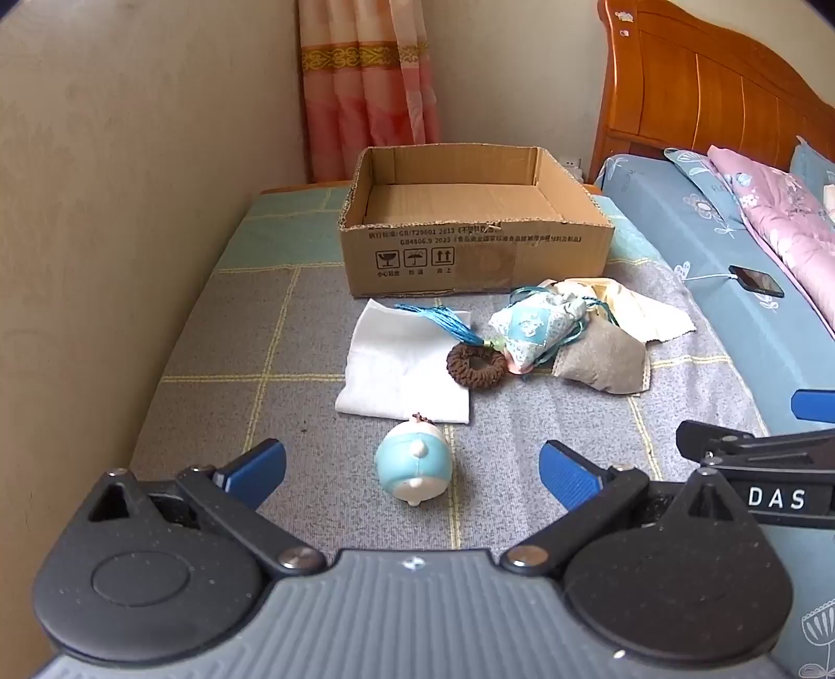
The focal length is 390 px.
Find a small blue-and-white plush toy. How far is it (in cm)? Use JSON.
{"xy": [414, 467], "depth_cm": 20.9}
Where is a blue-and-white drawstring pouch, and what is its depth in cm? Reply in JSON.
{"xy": [532, 326], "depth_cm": 28.3}
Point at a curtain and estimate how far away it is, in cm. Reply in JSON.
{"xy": [365, 88], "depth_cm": 76.1}
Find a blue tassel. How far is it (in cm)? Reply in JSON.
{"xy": [448, 322], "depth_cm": 29.7}
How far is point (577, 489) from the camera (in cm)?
10.7
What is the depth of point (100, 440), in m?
0.234
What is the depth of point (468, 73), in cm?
104.6
